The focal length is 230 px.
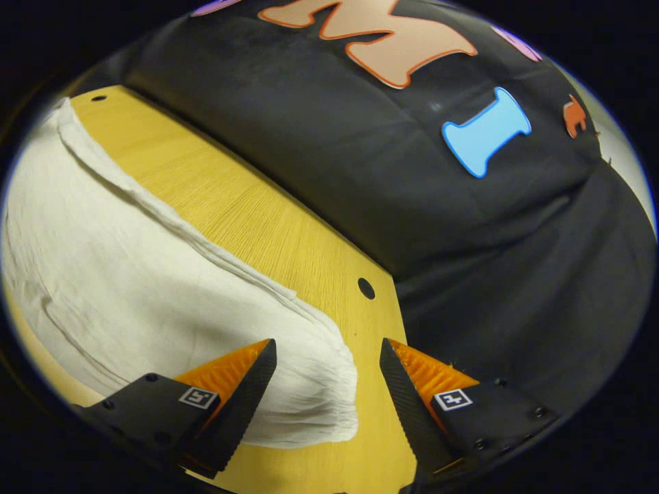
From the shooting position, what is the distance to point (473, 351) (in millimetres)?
502

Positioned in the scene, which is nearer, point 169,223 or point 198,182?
point 169,223

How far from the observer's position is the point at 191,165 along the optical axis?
28.4 centimetres

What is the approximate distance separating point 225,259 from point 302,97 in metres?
0.316

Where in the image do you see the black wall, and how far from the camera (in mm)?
[493,226], 522 mm

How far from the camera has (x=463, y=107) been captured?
0.283 m

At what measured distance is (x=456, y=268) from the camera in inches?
24.81

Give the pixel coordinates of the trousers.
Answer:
[123,274]

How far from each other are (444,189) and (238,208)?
0.417 m

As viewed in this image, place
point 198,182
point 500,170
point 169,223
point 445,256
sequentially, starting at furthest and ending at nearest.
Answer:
point 445,256 → point 500,170 → point 198,182 → point 169,223

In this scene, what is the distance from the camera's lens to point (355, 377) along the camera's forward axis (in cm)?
23.5

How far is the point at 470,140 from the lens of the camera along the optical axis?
33.6 cm

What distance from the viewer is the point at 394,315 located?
1.647ft

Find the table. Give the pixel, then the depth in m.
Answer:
(246,219), 0.316 m

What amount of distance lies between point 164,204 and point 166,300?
0.127 metres

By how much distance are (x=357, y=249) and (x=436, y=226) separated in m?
0.218

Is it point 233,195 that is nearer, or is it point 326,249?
point 233,195

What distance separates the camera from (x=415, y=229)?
0.511 metres

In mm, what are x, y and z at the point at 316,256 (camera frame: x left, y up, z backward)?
(25, -19, -403)

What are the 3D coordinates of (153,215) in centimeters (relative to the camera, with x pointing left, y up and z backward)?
(18.8, 4.0, -17.7)
